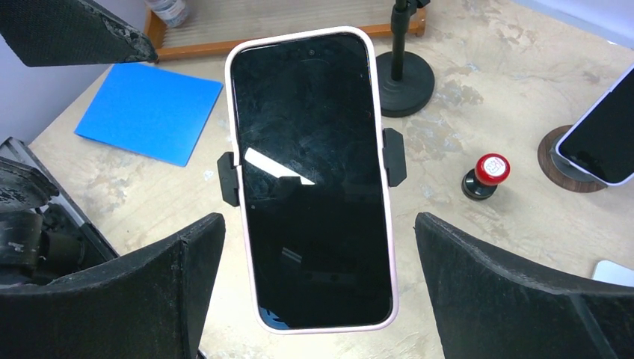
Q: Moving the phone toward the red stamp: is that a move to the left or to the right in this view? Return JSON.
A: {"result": "right"}
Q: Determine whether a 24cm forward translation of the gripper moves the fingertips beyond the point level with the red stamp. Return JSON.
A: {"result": true}
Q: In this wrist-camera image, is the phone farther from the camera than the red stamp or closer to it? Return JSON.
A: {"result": "closer"}
